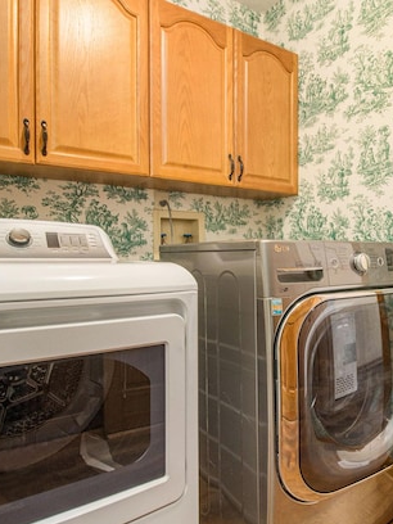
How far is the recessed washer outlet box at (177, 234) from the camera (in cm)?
197.0
